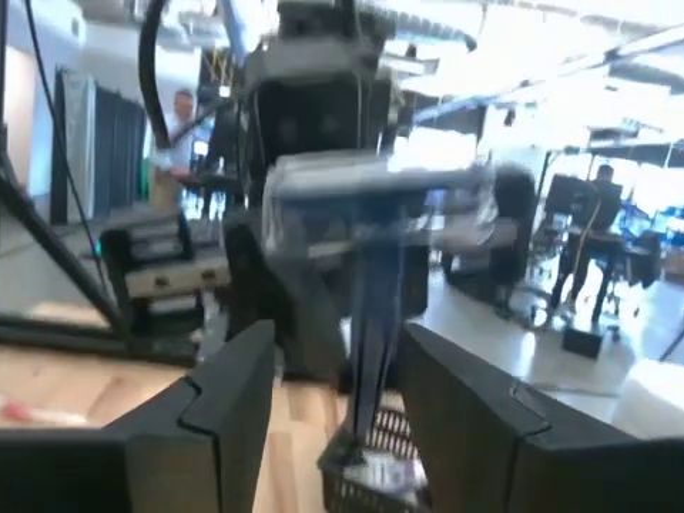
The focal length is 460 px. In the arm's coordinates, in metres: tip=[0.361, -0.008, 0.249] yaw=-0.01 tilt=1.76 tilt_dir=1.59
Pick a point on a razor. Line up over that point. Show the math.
Razor: pixel (379, 271)
Spot straight below the gripper: (347, 337)
Error right in the image ≈ 0.003 m
Error up in the image ≈ -0.006 m, ignoring height (the point only appears above the landing spot because of the viewpoint)
Image right, in the arm's axes = (cos(yaw), sin(yaw)) = (cos(-0.01), sin(-0.01)) = (1.000, -0.010)
Image up, in the arm's axes = (-sin(yaw), cos(yaw)) = (0.010, 1.000)
Move = error right × image right + error up × image up = 0.003 × (1.000, -0.010) + (-0.006) × (0.010, 1.000) = (0.003, -0.006) m
Target = tip + move = (0.361, -0.008) + (0.003, -0.006) = (0.364, -0.014) m
Length of the move = √(0.003² + (-0.006)²) = 0.007 m
Lined up before the move (within 0.02 m)? 0.007 < 0.02, so yes
